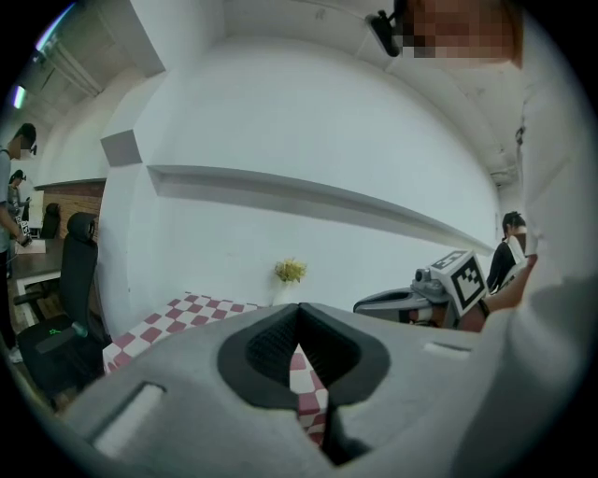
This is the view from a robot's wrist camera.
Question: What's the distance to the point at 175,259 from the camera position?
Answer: Approximately 70.3 centimeters.

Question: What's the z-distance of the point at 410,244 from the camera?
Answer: The point at 410,244 sits about 98.9 centimeters away.

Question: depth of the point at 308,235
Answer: Roughly 84.1 centimeters.

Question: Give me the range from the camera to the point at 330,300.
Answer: 87.2 centimeters, roughly.

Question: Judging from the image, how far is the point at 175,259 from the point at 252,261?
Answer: Best guess: 50.6 centimeters.

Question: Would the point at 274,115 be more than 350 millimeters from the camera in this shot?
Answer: yes

